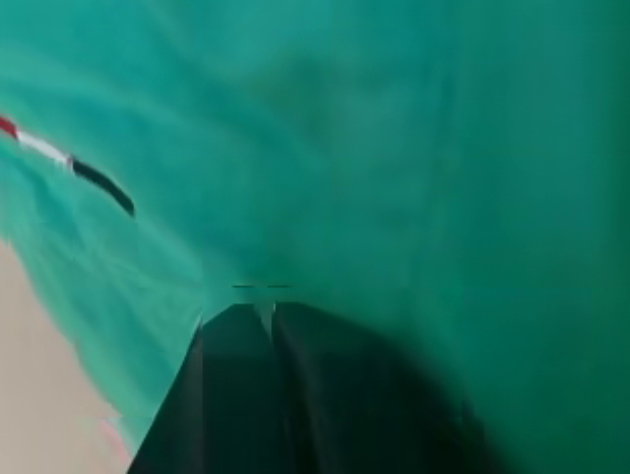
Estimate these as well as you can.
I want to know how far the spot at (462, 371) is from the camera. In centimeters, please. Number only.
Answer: 7.6
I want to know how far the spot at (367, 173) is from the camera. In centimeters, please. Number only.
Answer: 8.1
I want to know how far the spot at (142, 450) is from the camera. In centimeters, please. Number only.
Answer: 6.8
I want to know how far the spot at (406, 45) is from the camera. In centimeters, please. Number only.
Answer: 7.7
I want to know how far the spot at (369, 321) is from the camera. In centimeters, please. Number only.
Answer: 8.1
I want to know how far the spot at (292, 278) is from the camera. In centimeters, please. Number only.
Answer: 8.8
